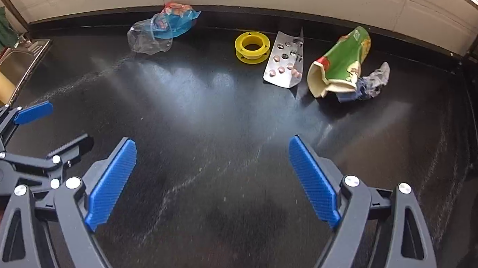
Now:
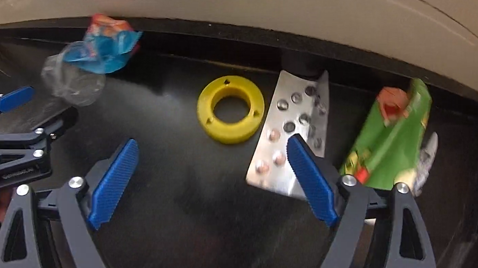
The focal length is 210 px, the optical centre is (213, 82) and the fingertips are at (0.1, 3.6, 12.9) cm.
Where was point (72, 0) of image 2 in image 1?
out of view
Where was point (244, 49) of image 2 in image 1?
[258, 19]
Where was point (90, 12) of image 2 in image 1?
[162, 2]
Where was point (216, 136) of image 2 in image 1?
[245, 57]
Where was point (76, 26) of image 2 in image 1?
[147, 10]
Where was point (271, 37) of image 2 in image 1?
[273, 13]
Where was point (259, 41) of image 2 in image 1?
[265, 13]
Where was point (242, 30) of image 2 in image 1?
[257, 9]
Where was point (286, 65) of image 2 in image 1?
[281, 28]
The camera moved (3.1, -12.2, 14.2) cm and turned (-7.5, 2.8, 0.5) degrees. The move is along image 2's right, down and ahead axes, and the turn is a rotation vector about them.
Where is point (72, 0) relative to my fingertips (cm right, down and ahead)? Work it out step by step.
Match in image 1: out of view, so can't triangulate
Estimated depth ≈ 20.3 cm
Right of the camera ≈ -17.6 cm
Down from the camera ≈ -10.4 cm
Offset = (right, down, depth) - fingertips = (-17.6, -10.4, 20.3) - (0.1, 3.6, 12.9) = (-17.7, -14.0, 7.4) cm
Between the fingers? no
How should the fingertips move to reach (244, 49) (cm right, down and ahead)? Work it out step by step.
Match in image 1: (258, 19)
Lens distortion: too large to triangulate
Estimated depth ≈ 18.6 cm
Right of the camera = (x - centre x) · depth / focal length = (244 - 213) · 18.6 / 210 = 2.7 cm
Down from the camera = (y - centre y) · depth / focal length = (49 - 82) · 18.6 / 210 = -2.9 cm
Offset = (right, down, depth) - fingertips = (2.7, -2.9, 18.6) - (0.1, 3.6, 12.9) = (2.6, -6.5, 5.7) cm
Between the fingers? no
